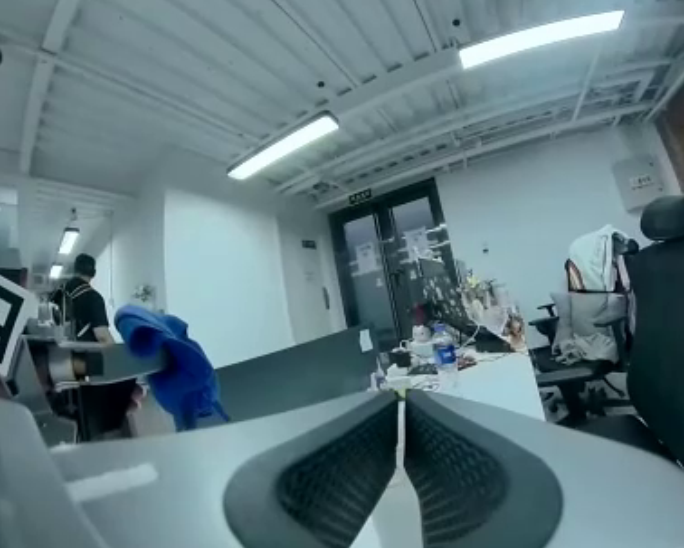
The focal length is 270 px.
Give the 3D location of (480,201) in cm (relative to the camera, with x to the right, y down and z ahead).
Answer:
(181.8, -97.0, 325.5)

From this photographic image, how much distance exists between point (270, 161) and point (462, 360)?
220.6 cm

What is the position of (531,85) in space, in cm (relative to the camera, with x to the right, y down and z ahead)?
(175.4, -184.9, 190.2)

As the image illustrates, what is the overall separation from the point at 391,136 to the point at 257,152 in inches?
54.85

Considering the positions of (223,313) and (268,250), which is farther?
(268,250)

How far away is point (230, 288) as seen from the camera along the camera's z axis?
2.86m

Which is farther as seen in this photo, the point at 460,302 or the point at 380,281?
the point at 380,281

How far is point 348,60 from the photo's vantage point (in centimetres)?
182.5

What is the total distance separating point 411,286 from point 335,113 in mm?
2560

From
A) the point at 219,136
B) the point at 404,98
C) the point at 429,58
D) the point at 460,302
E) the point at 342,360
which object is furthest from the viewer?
the point at 219,136

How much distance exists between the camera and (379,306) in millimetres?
4176

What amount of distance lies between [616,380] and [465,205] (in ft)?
9.09

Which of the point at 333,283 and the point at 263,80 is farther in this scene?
the point at 333,283

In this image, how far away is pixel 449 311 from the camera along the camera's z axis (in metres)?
1.26

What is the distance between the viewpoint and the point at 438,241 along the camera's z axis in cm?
362.6

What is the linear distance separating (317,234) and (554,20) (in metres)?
3.83

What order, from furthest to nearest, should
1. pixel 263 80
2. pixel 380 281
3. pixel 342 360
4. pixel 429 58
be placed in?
1. pixel 380 281
2. pixel 263 80
3. pixel 429 58
4. pixel 342 360

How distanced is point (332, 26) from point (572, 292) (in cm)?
253.0

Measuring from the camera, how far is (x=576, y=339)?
1316 mm

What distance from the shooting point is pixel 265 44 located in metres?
1.60

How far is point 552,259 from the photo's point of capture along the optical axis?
2.72m

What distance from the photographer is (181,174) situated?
8.549 ft

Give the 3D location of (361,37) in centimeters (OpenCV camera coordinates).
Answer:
(5.8, -170.3, 159.9)
